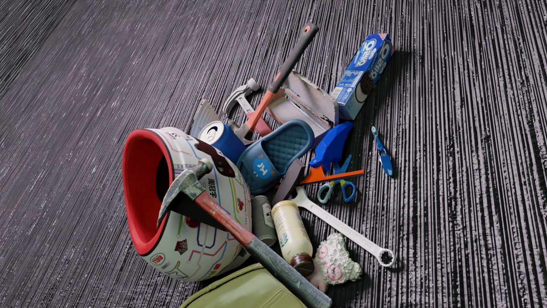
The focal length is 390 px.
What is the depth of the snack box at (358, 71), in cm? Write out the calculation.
Endpoints: (388, 33), (339, 115)
Physical size ≈ 22.2 cm
Size in pixels = √((388 − 339)² + (115 − 33)²) = 96 px
Distance from the camera = focal length × physical size / size in pixels = 390 × 22.2 / 96 = 90.2 cm
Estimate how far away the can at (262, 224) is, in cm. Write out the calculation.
Endpoints: (259, 195), (268, 246)
Physical size ≈ 10.8 cm
Size in pixels = √((268 − 259)² + (246 − 195)²) = 52 px
Distance from the camera = focal length × physical size / size in pixels = 390 × 10.8 / 52 = 81.0 cm
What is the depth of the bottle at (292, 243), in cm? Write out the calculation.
Endpoints: (283, 200), (304, 277)
Physical size ≈ 14.8 cm
Size in pixels = √((304 − 283)² + (277 − 200)²) = 80 px
Distance from the camera = focal length × physical size / size in pixels = 390 × 14.8 / 80 = 72.2 cm
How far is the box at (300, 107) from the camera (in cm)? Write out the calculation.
Endpoints: (283, 83), (337, 124)
Physical size ≈ 15.9 cm
Size in pixels = √((337 − 283)² + (124 − 83)²) = 68 px
Distance from the camera = focal length × physical size / size in pixels = 390 × 15.9 / 68 = 91.2 cm
